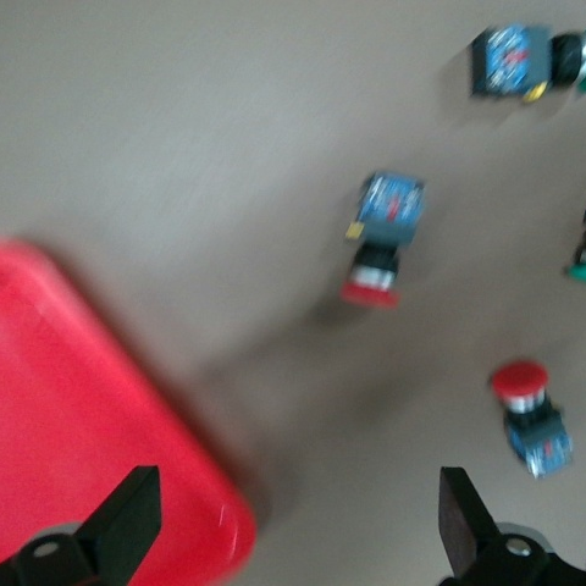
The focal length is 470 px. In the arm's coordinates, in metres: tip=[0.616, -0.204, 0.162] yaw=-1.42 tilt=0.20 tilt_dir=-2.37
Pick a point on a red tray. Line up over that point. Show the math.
Red tray: at (49, 415)
Where the gripper would land: (287, 331)
Gap right in the picture ≈ -0.159 m
Gap up in the picture ≈ -0.046 m
Picture right, in the arm's axes = (cos(yaw), sin(yaw)) = (cos(-1.42), sin(-1.42)) = (0.150, -0.989)
Picture up, in the arm's axes = (-sin(yaw), cos(yaw)) = (0.989, 0.150)
Move = gap right · picture right + gap up · picture up = -0.159 · (0.150, -0.989) + (-0.046) · (0.989, 0.150) = (-0.069, 0.150) m
Target = tip + move = (0.616, -0.204) + (-0.069, 0.150) = (0.547, -0.054) m
Distance to move = √((-0.069)² + 0.150²) = 0.165 m
Lined up before moving (within 0.02 m)? 0.165 ≥ 0.02, so no
